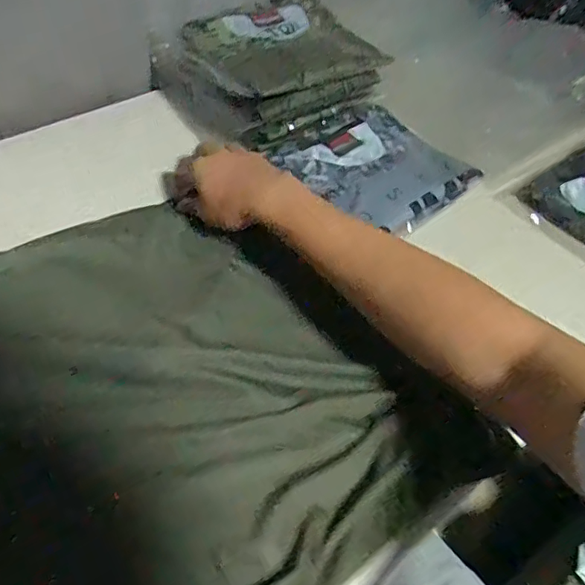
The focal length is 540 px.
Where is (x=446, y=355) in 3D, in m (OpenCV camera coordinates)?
(0.111, 0.045, 0.388)

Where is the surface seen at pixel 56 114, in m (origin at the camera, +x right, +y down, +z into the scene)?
(-0.284, -0.214, 0.651)

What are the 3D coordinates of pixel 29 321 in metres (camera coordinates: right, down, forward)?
(-0.245, 0.027, 0.501)

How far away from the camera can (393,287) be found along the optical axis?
0.400 metres

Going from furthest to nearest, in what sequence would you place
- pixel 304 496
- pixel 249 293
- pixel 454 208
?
pixel 454 208
pixel 249 293
pixel 304 496

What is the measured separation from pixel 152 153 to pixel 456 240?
42.3 cm

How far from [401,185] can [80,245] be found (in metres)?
0.345

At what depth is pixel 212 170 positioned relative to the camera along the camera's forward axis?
1.684 feet

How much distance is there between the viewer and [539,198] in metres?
0.644

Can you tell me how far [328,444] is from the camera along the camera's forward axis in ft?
1.361

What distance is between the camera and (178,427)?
1.426 feet

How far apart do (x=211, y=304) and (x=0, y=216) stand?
0.319m

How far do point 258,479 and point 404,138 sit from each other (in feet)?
1.434

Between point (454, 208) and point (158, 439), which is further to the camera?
point (454, 208)

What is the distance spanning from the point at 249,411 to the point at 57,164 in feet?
1.375

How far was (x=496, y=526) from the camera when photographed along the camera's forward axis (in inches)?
32.28

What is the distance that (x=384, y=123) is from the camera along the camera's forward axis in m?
0.670

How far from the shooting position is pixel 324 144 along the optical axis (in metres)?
0.610

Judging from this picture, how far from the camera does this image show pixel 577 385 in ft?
1.107

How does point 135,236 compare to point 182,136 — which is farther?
point 182,136

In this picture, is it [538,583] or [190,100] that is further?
[538,583]

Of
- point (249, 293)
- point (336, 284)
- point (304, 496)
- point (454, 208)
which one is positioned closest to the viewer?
point (304, 496)

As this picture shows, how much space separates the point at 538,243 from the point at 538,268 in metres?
0.037
